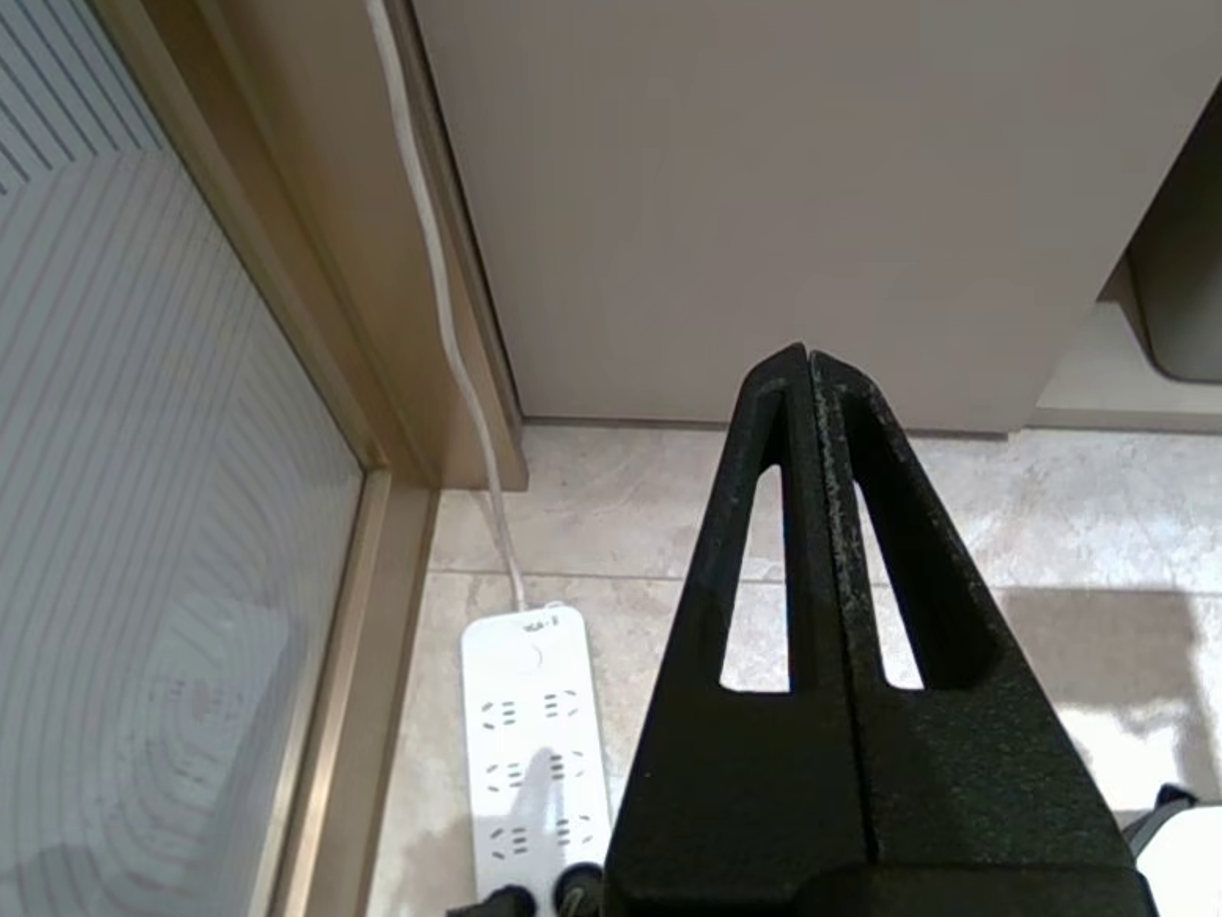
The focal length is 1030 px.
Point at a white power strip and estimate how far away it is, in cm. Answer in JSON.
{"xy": [532, 727], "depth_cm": 70.8}
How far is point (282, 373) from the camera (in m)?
0.551
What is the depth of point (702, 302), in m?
0.691
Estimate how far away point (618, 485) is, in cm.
82.9
